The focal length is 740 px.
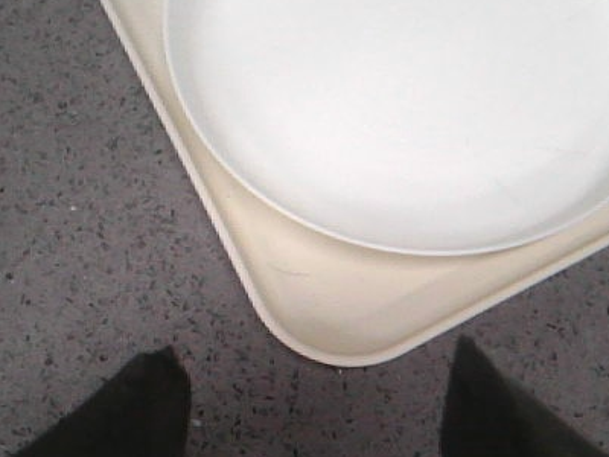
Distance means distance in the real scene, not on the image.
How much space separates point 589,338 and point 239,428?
116 millimetres

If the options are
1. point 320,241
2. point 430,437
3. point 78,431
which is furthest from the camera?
point 320,241

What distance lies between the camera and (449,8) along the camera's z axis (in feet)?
0.95

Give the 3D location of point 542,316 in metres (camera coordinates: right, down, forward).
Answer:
(0.078, 0.029, 0.243)

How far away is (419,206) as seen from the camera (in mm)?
257

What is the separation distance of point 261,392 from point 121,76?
0.13m

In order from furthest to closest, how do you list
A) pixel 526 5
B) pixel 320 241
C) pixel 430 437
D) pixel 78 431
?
pixel 526 5 > pixel 320 241 > pixel 430 437 > pixel 78 431

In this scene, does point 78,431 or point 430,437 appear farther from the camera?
point 430,437

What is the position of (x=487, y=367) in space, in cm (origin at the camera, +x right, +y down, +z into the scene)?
(2.7, 2.1, 11.1)

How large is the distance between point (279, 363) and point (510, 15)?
15.9 centimetres

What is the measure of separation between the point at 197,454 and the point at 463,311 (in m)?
0.09

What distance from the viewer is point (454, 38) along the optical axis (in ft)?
0.93

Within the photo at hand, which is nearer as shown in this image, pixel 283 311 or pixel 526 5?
pixel 283 311

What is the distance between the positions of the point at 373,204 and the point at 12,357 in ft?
0.42

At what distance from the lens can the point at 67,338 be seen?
0.24m

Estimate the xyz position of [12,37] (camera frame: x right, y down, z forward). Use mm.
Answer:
(-111, -73, 290)

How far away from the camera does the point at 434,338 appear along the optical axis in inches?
9.51

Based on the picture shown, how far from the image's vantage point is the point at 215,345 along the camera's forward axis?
0.795 ft

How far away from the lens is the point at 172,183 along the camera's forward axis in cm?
26.5

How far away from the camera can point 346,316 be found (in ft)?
0.80

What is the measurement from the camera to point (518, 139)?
0.874 ft

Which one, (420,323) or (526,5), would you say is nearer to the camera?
(420,323)
